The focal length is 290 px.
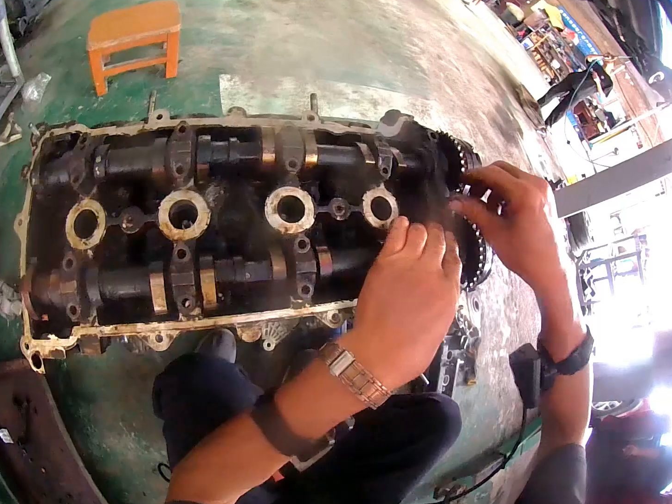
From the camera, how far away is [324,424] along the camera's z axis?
0.608 ft

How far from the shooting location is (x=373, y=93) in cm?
111.4

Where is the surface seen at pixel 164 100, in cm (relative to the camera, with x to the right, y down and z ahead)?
(-52.7, -47.2, 67.4)

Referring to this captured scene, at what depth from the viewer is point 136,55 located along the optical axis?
589 mm

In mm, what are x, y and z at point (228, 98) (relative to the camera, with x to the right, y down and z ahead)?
(-345, -501, 783)

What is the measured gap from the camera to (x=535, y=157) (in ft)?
6.286

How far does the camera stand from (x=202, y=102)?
0.754 m

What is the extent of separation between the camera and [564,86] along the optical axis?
1.969m

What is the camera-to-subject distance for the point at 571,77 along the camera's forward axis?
5.826ft

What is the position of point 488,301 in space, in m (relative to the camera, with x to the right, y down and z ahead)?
(0.702, 0.225, 1.169)

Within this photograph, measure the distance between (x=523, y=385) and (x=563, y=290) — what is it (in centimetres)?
10.5

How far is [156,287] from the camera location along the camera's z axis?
0.530 feet

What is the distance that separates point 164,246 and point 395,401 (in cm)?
41.1

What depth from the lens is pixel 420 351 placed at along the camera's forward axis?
0.194 meters

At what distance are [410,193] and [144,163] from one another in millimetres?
250
